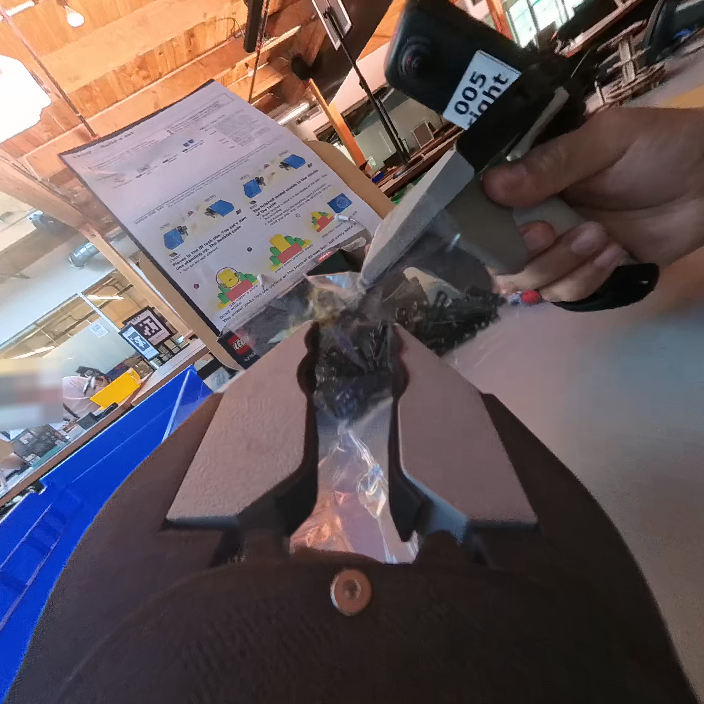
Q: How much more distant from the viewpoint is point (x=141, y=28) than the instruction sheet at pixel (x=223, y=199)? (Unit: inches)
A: 119.5 in.
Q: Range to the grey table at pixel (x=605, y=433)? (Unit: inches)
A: 6.3 in.
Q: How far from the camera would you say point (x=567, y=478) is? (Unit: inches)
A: 2.8 in.
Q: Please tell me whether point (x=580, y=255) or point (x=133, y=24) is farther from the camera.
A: Point (x=133, y=24).
